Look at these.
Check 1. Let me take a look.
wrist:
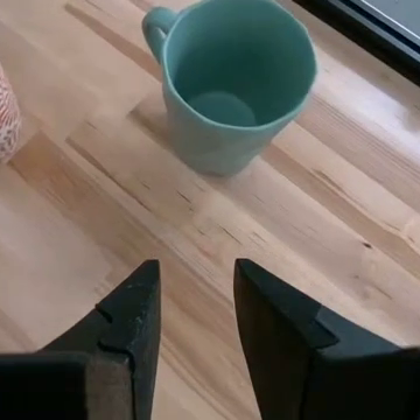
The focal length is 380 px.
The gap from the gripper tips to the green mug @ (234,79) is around 21.6 cm.
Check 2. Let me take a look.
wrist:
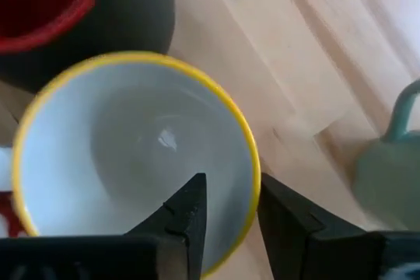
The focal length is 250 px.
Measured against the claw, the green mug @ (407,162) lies right.
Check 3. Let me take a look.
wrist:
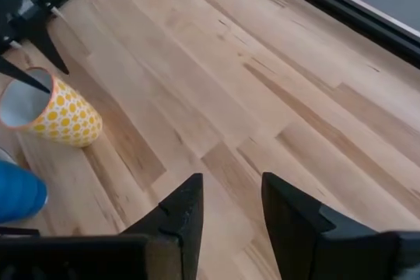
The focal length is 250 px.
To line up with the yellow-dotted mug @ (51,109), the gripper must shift left.
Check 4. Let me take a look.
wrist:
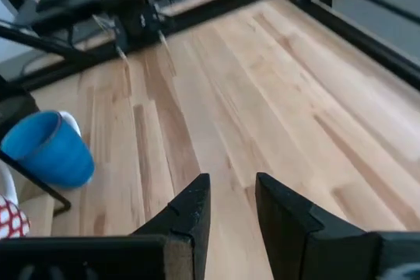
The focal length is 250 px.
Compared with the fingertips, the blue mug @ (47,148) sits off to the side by 21.8 cm left.
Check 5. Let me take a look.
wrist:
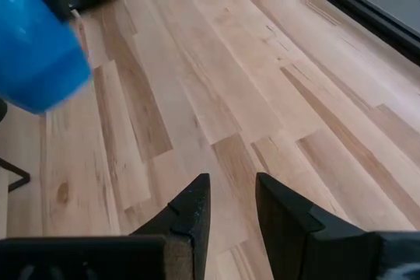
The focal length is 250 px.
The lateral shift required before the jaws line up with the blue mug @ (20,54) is 13.9 cm left.
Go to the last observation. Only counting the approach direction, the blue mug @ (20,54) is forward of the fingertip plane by 8.3 cm.
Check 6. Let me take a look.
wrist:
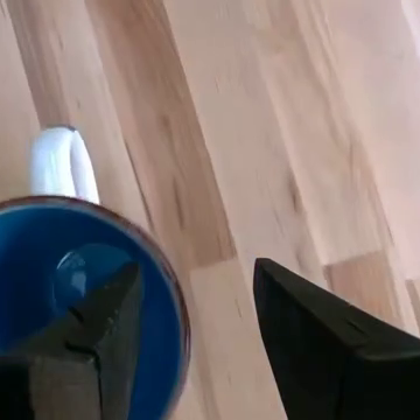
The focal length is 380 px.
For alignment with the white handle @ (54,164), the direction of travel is left.
